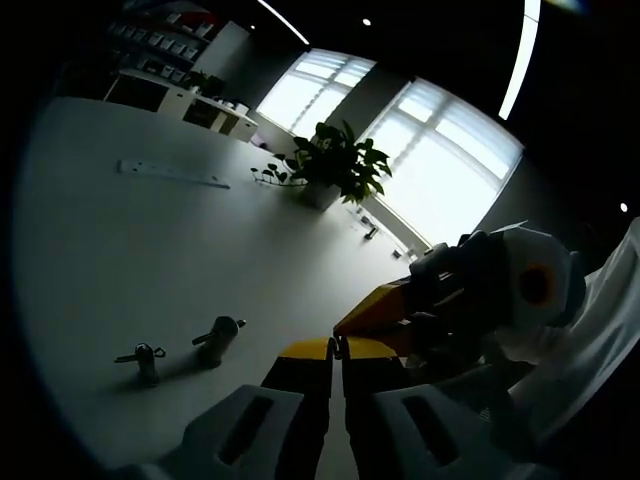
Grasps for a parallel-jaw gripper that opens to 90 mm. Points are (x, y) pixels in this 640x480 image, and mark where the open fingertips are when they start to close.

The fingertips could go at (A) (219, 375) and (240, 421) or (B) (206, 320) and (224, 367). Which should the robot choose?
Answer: B

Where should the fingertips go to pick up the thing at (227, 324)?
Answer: [[207, 323], [221, 364]]

